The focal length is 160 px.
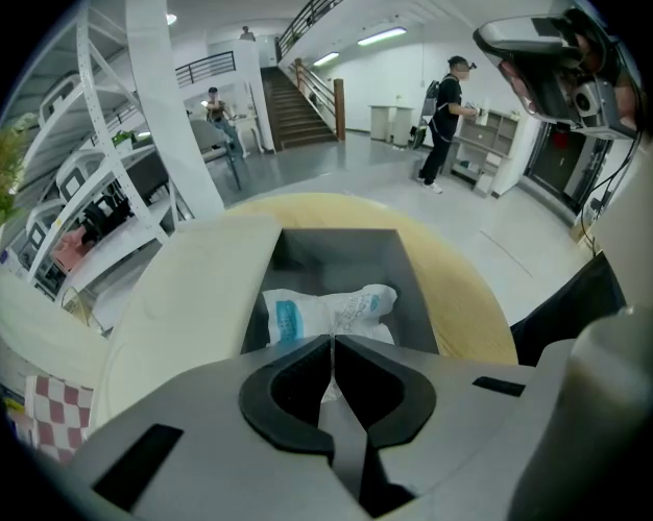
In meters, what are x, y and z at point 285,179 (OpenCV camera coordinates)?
(-0.431, -0.844, 1.511)

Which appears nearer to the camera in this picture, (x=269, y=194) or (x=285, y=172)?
(x=269, y=194)

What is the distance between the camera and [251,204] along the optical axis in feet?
1.071

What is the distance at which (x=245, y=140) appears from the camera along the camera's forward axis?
2718 millimetres

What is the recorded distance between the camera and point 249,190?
1449mm

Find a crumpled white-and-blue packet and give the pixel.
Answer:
(331, 308)

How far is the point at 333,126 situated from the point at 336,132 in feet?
1.152

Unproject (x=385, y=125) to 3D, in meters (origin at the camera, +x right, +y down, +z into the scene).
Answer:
(1.253, -2.892, 2.630)

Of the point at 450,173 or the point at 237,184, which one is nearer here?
the point at 237,184

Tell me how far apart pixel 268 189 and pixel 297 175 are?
0.375m

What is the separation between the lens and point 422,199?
5.355 ft

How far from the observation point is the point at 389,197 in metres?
1.662

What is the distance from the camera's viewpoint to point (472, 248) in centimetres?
111.4

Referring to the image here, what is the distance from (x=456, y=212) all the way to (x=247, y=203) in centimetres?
206.0

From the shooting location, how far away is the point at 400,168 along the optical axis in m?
1.787

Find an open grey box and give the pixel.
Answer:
[337,254]

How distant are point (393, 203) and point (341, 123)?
2.514 meters

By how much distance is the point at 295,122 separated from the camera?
279.2 centimetres
